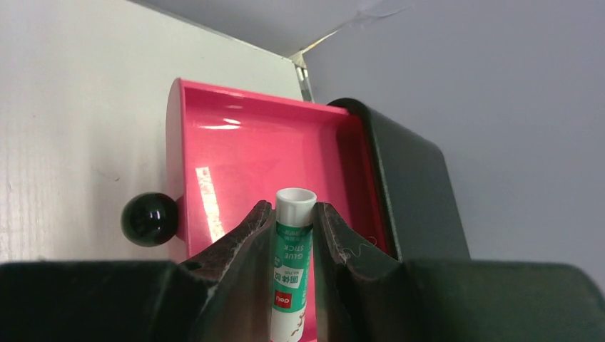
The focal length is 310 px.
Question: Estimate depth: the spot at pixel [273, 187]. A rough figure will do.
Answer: 24 cm

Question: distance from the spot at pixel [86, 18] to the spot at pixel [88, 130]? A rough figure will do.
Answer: 11 cm

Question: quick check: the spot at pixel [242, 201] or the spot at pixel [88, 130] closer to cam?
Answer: the spot at pixel [242, 201]

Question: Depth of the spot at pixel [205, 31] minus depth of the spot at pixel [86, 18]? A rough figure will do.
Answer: 11 cm

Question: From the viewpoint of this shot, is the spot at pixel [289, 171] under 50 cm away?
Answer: yes

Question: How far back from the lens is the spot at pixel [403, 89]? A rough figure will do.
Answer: 45 cm

